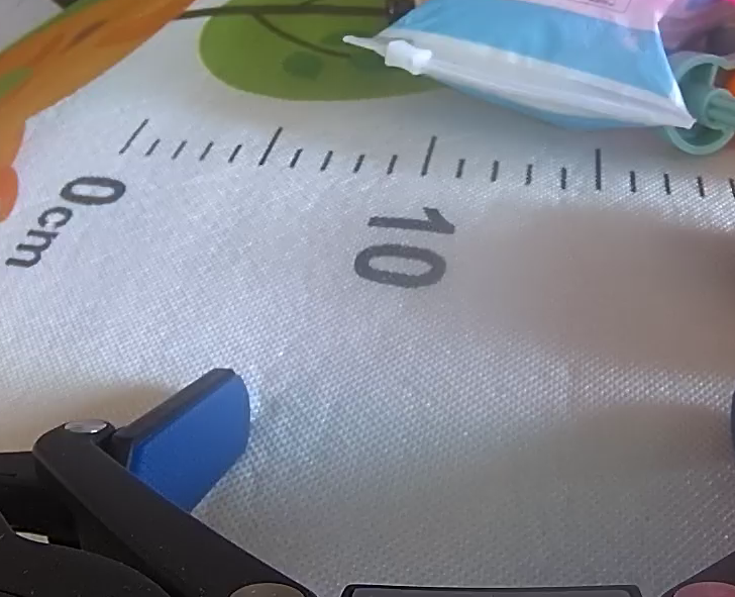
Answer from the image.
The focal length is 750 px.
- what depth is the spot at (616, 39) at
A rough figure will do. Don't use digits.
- Nineteen centimetres
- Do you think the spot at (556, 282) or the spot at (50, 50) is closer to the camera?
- The spot at (556, 282)
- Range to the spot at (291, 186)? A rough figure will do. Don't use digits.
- Twenty-two centimetres
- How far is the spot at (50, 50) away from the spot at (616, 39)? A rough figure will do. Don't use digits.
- Thirty-seven centimetres
